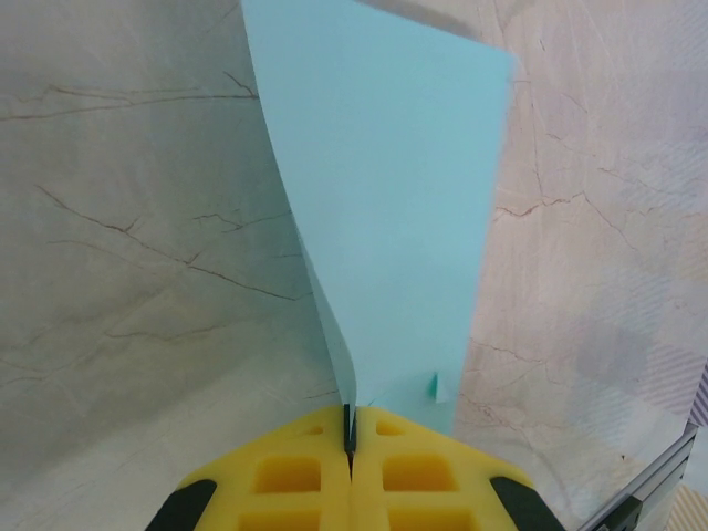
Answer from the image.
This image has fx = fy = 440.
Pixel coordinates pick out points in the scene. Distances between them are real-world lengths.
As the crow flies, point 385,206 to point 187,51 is 6.5 cm.
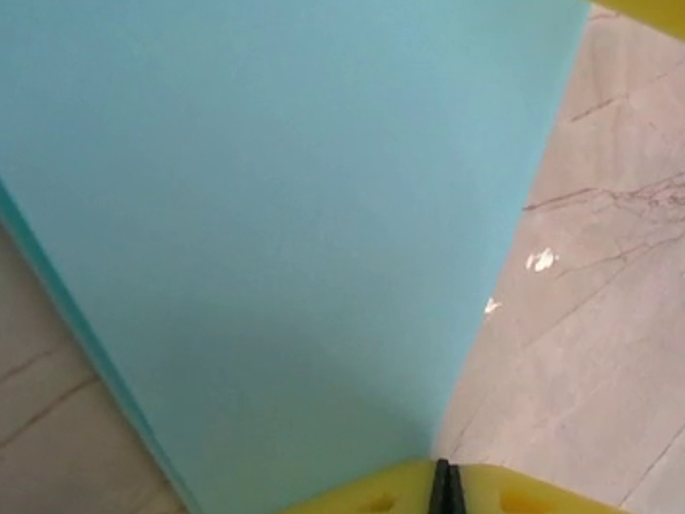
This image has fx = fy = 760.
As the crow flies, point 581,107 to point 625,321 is 3.9 cm.
